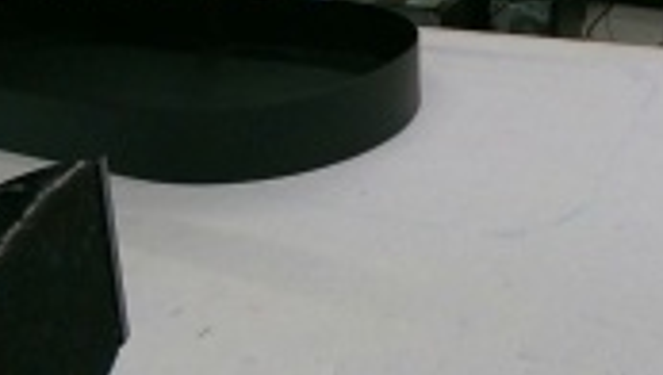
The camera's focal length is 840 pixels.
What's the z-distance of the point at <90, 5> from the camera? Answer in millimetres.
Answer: That's 507 millimetres.
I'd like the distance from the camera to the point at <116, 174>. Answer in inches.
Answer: Estimated at 13.0 inches.
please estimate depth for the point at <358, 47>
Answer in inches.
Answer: Maybe 16.7 inches.
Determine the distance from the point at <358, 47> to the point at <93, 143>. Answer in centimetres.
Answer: ~15.2 centimetres
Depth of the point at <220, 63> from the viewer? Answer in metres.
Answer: That's 0.452 metres.
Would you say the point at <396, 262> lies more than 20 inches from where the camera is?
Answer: nope
